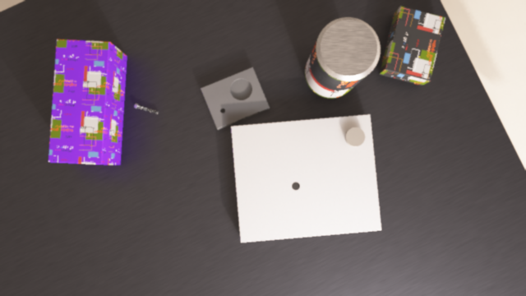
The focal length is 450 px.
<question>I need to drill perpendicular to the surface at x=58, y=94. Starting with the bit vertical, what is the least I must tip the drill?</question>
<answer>Approximately 0 degrees</answer>
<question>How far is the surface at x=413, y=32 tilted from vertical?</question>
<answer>Approximately 90 degrees</answer>
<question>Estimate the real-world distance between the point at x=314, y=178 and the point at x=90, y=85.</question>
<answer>Approximately 28.2 centimeters</answer>
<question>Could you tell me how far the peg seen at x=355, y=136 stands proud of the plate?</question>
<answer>Approximately 0.8 centimeters</answer>
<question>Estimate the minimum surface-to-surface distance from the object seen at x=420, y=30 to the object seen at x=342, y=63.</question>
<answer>Approximately 2.9 centimeters</answer>
